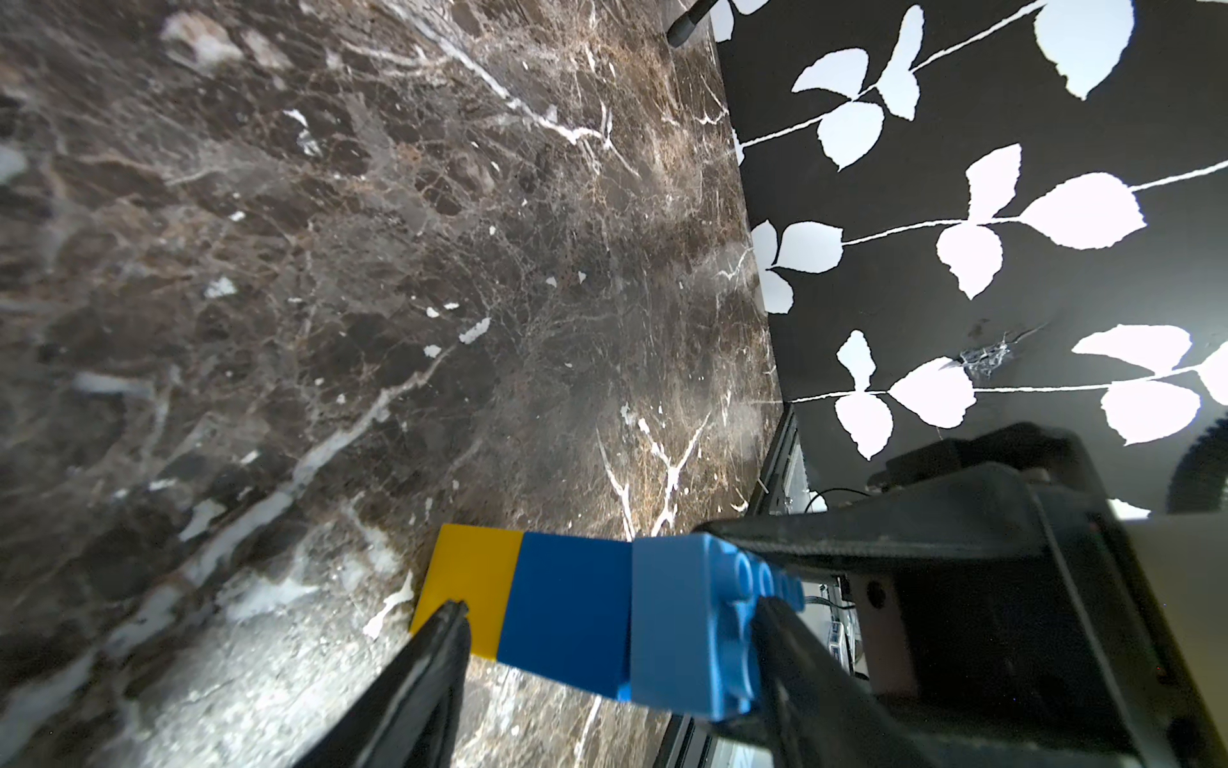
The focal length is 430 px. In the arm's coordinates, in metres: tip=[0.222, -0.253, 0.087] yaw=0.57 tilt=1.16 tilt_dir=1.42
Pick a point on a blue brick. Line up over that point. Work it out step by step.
Blue brick: at (565, 638)
Spot straight below the gripper: (603, 616)
Offset right in the image ≈ 0.004 m
Offset up in the image ≈ -0.006 m
Image right, in the arm's axes = (cos(yaw), sin(yaw)) = (cos(0.57), sin(0.57)) = (0.842, 0.540)
Image up, in the arm's axes = (-sin(yaw), cos(yaw)) = (-0.540, 0.842)
Move = offset right × image right + offset up × image up = 0.004 × (0.842, 0.540) + (-0.006) × (-0.540, 0.842) = (0.007, -0.003) m
Target = tip + move = (0.222, -0.253) + (0.007, -0.003) = (0.229, -0.256) m
Distance to move = √(0.007² + (-0.003)²) = 0.008 m
Lined up already (within 0.02 m)? 0.008 < 0.02, so yes
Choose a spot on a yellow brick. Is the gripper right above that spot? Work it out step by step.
Yellow brick: at (471, 571)
Spot straight below the gripper: (603, 616)
Offset right in the image ≈ 0.005 m (measured in the arm's xy plane; from this camera angle, the point appears left of the landing spot)
Offset up in the image ≈ 0.005 m
Image right, in the arm's axes = (cos(yaw), sin(yaw)) = (cos(0.57), sin(0.57)) = (0.842, 0.540)
Image up, in the arm's axes = (-sin(yaw), cos(yaw)) = (-0.540, 0.842)
Move = offset right × image right + offset up × image up = 0.005 × (0.842, 0.540) + 0.005 × (-0.540, 0.842) = (0.002, 0.007) m
Target = tip + move = (0.222, -0.253) + (0.002, 0.007) = (0.224, -0.246) m
Distance to move = √(0.002² + 0.007²) = 0.007 m
Lined up (within 0.02 m)? 0.007 < 0.02, so yes
